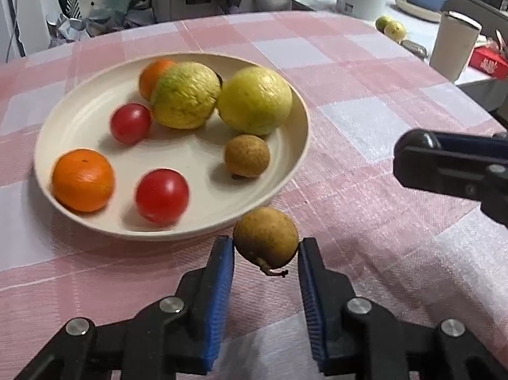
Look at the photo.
1. between the cream plate and the white canister at column 459, row 32 which is further from camera
A. the cream plate B. the white canister
B.
2. Edge to edge, how wide is the tomato at column 162, row 191?
A. 3.4 centimeters B. 2.0 centimeters C. 5.9 centimeters
A.
3. How far off is the tomato at column 162, row 191 from whoever took this picture?
A. 18.8 centimeters B. 34.0 centimeters C. 10.4 centimeters D. 5.7 centimeters
A.
4. In three-dimensional space, how far apart are the tomato at column 162, row 191 and the cream plate at column 77, row 122?
A. 108.1 centimeters B. 28.8 centimeters C. 14.8 centimeters D. 55.8 centimeters
C.
